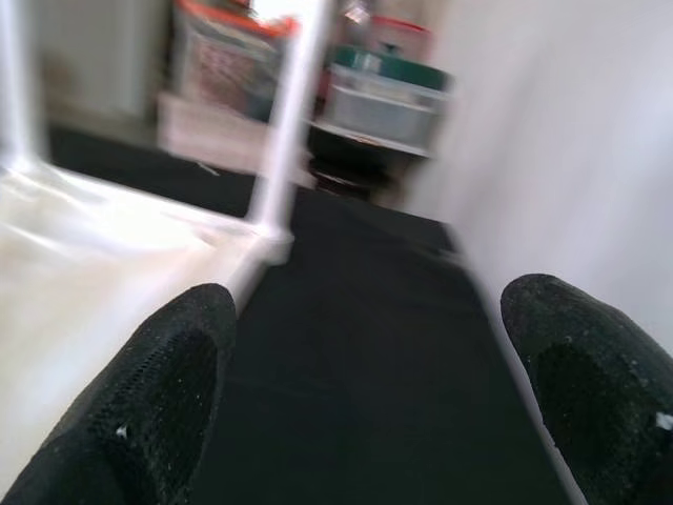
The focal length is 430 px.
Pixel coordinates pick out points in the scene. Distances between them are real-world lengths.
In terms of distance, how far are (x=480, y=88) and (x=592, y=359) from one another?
822 mm

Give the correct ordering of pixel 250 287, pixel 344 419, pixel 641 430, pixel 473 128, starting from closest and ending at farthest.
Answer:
pixel 641 430, pixel 344 419, pixel 250 287, pixel 473 128

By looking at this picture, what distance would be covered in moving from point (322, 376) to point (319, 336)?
58 millimetres

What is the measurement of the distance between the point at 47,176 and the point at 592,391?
2.012ft

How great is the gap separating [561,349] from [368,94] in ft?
3.229

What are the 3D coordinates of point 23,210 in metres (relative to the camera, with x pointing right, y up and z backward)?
(-0.322, 0.037, -0.456)

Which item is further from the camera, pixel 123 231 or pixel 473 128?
pixel 473 128

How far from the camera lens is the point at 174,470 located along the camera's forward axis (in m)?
0.068

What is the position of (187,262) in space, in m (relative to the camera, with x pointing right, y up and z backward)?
(-0.149, -0.017, -0.456)

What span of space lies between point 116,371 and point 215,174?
0.782 metres

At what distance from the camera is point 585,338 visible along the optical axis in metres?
0.072

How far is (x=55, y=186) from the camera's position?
51.4 centimetres

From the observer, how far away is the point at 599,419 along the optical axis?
0.068m

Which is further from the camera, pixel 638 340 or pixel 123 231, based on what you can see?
pixel 123 231

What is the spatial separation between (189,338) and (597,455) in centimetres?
7.1

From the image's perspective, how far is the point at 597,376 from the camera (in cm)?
6.8

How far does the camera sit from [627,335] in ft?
0.223

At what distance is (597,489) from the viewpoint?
0.069 metres

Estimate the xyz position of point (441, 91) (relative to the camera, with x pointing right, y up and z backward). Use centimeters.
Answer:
(25.4, 34.6, -94.6)

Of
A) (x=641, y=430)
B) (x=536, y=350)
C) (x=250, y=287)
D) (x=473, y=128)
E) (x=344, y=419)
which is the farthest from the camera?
(x=473, y=128)

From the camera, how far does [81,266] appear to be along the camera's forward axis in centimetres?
39.2

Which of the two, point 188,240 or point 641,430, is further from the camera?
point 188,240

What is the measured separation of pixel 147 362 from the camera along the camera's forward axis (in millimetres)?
68
